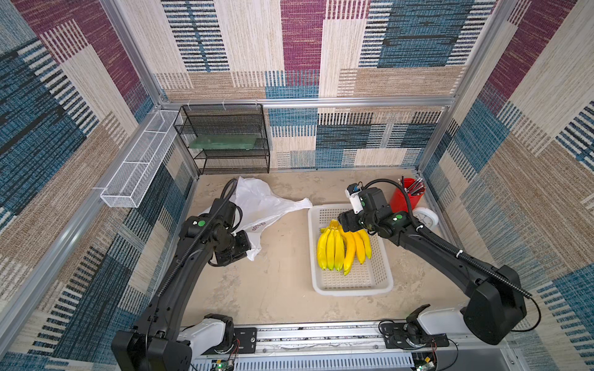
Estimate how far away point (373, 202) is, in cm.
63.2
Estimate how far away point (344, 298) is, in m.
0.836
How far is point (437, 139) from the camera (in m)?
1.103
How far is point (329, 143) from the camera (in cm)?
116.0
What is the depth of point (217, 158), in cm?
119.9
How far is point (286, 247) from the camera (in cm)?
96.1
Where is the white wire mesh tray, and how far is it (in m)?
(148, 162), 0.724 m
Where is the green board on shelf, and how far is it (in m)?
(202, 142), 1.006 m
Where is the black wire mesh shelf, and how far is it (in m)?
(231, 138), 1.060 m
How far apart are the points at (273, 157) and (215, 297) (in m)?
0.689
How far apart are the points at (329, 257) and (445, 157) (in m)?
0.716
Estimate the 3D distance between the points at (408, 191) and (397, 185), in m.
0.399
